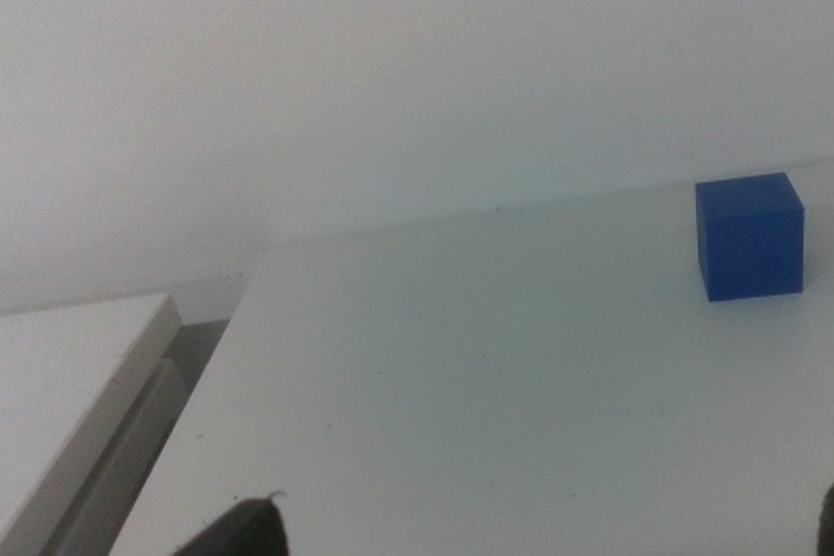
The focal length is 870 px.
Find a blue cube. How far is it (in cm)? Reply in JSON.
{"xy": [752, 236], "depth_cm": 44.6}
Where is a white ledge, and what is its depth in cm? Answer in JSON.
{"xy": [27, 418], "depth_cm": 48.3}
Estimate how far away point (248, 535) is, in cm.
10.4
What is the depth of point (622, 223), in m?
0.580
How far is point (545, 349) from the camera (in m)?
0.466
